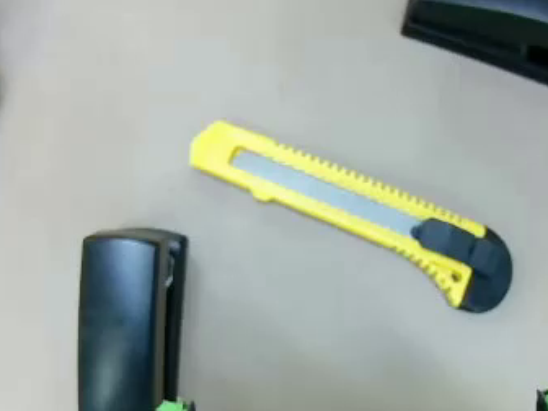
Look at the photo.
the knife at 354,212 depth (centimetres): 25
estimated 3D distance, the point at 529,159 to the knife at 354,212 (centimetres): 9
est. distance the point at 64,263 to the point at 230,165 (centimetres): 8
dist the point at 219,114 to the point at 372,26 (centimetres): 8
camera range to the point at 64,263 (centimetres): 24
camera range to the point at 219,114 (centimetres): 26
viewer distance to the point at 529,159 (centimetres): 26
